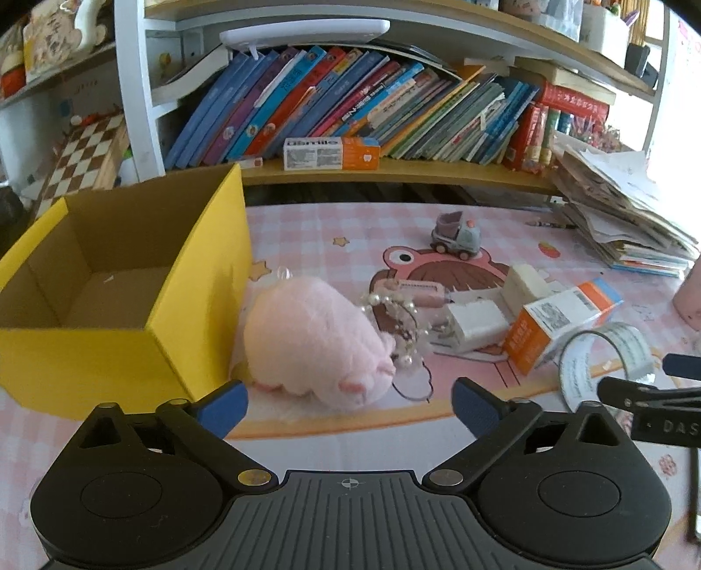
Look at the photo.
Depth estimate for pixel (537, 55), please. It's 17.2 inches away.
Could you work out the distance between pixel (197, 288) and pixel (354, 477)? It's about 6.7 inches.
Which has the larger depth value, pixel (198, 292) or pixel (196, 67)? Pixel (196, 67) is more distant.
Taking depth into account, what's the distance between pixel (196, 67) and pixel (198, 292)? Just about 14.8 inches.
In terms of distance from the camera, does pixel (354, 477) exceed pixel (196, 176)? Answer yes or no. No
What's the distance to pixel (383, 298) from the camera position? Maybe 11.8 inches.
Can you tell how far pixel (197, 288) is from the camera? Approximately 7.5 inches.
